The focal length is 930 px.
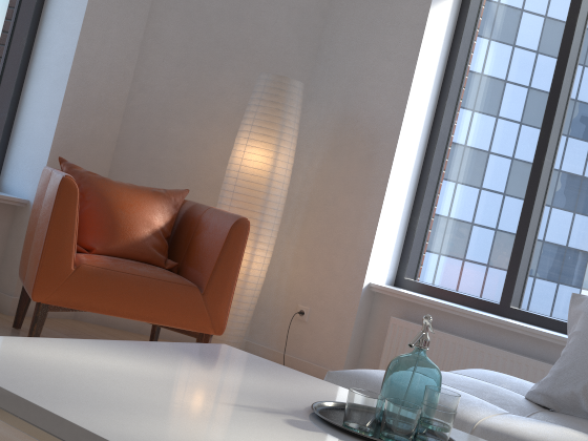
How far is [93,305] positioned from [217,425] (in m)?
2.27

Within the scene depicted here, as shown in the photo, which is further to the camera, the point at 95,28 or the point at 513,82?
the point at 513,82

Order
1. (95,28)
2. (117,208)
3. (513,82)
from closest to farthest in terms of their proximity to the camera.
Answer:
(117,208), (95,28), (513,82)

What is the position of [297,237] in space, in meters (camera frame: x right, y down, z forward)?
(0.02, 0.10, 5.27)

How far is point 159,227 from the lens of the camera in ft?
14.2

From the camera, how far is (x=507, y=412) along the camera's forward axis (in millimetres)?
2957

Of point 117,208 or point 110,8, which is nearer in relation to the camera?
point 117,208

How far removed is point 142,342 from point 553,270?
3.09m

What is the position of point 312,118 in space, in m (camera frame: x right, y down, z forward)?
(0.10, -0.59, 5.32)

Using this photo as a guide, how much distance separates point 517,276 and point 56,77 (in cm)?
263

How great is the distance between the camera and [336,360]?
504cm

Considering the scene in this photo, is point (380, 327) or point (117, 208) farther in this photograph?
point (380, 327)

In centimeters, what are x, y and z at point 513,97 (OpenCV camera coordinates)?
(122, -68, 517)

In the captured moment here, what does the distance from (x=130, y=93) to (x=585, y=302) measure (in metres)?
2.82

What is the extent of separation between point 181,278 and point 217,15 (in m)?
1.81

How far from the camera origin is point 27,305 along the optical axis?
14.7ft

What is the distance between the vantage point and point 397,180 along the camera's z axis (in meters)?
5.08

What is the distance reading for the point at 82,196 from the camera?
14.0ft

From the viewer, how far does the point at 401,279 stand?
17.3ft

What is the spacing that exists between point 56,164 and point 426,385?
10.7ft

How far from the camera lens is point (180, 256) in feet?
14.7

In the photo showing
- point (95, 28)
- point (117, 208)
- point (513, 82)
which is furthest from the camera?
point (513, 82)

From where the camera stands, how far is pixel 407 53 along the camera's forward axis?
504cm
